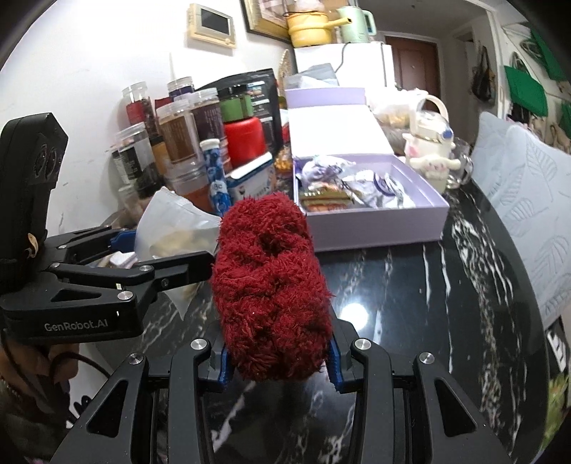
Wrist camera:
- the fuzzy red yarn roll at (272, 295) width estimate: 42 mm
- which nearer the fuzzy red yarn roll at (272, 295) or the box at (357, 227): The fuzzy red yarn roll
